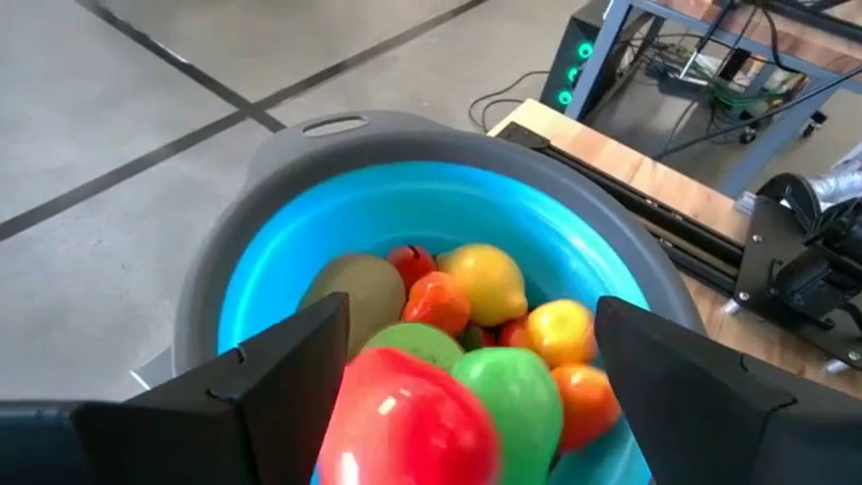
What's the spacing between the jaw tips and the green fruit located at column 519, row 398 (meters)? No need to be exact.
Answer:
0.06 m
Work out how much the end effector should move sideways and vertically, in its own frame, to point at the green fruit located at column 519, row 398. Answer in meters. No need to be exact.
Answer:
0.02 m to the right; 0.05 m down
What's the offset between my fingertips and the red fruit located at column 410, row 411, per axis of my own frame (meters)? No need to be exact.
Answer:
0.02 m to the left; 0.03 m down; 0.00 m forward
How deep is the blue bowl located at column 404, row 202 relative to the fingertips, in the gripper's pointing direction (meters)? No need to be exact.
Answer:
0.14 m
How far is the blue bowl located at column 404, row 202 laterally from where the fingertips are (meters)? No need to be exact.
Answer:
0.03 m to the left
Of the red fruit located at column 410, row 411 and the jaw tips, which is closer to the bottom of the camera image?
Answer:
the red fruit located at column 410, row 411
